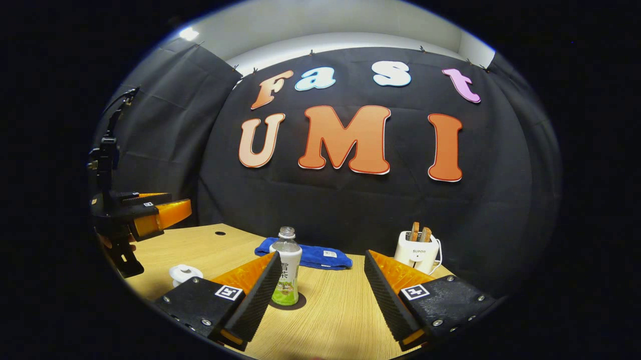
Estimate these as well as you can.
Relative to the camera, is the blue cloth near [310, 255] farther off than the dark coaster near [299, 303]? Yes.
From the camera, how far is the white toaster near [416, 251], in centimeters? Roughly 31.4 centimeters.
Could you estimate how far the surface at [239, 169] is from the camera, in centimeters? About 75.7 centimeters.
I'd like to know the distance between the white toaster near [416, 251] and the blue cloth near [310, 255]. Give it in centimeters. Roughly 34.7 centimeters.
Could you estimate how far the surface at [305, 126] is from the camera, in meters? Somewhere near 0.641 meters.
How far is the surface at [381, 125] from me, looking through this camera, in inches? 20.4 inches or so.
